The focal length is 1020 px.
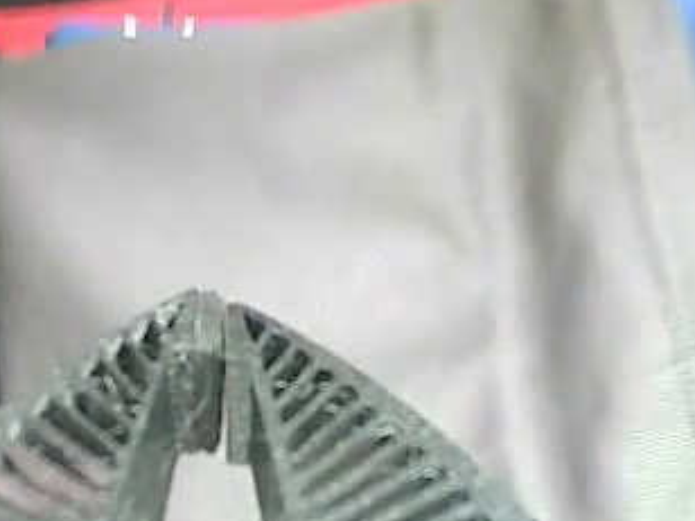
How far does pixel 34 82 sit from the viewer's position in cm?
23.8

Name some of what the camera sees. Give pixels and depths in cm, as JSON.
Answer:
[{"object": "grey shirt", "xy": [353, 222], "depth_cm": 25.9}]

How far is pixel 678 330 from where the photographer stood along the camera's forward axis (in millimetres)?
260

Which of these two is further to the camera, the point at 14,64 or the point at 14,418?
the point at 14,64

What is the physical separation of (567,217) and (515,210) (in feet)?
0.043

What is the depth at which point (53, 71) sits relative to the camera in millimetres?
239

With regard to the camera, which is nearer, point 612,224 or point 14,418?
point 14,418

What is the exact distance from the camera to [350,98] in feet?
0.857

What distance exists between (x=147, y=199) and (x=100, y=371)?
0.130m

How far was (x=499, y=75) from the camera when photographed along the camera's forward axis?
27.4 centimetres

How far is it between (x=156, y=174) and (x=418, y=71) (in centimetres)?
7.5

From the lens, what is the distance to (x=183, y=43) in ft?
0.813

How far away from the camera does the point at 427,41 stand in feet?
0.887

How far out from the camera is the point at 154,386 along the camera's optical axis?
0.113 meters

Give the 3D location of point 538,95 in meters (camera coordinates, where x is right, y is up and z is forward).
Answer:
(0.050, 0.043, 0.272)

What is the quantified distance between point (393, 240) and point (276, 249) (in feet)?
0.101

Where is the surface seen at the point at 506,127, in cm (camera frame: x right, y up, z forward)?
(4.2, 3.5, 27.3)

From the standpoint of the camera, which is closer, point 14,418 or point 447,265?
point 14,418
